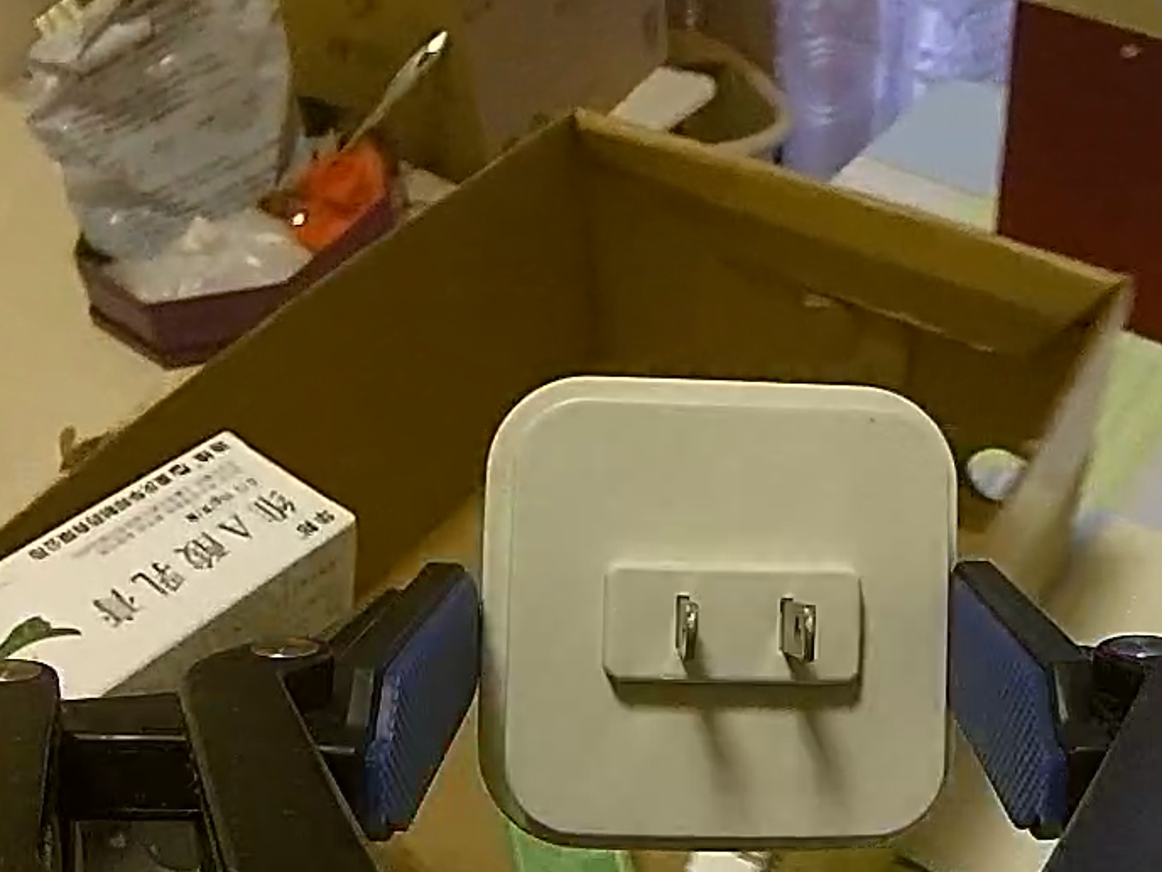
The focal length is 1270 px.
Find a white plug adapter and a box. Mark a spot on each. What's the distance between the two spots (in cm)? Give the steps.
White plug adapter: pixel (710, 570), depth ≈ 13.2 cm
Box: pixel (1151, 51), depth ≈ 47.5 cm
Offset in the image plane ≈ 21.4 cm
Depth offset = 47.5 - 13.2 = 34.3 cm
Total distance = √(offset in the image plane² + depth offset²) = √(21.4² + 34.3²) = 40.4 cm
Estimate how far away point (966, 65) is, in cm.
166.7
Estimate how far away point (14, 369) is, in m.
0.991
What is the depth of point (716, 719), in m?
0.129
